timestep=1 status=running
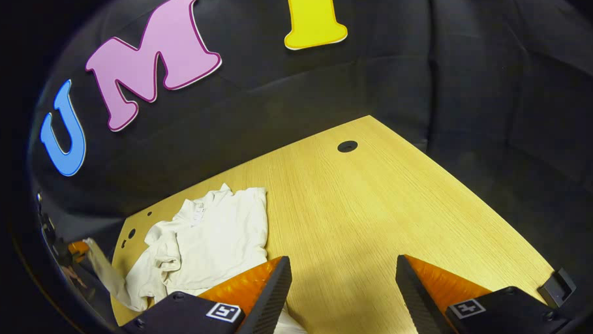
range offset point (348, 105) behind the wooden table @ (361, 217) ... 0.267 metres
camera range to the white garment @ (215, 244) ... 0.385 metres
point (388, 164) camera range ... 0.425 metres
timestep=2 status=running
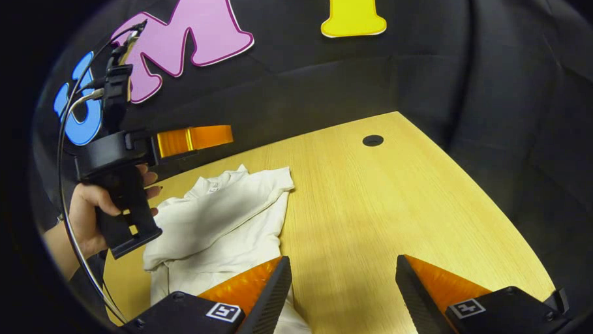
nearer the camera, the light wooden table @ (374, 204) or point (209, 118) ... the light wooden table @ (374, 204)
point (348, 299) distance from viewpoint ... 0.223 metres
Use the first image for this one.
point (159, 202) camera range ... 0.675 metres
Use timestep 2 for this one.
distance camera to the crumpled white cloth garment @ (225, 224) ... 0.395 metres
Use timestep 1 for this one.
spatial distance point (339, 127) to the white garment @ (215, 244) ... 0.507 metres
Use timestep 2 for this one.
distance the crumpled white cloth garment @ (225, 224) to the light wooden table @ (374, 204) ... 0.293 metres
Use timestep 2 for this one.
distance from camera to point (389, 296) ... 0.205 metres
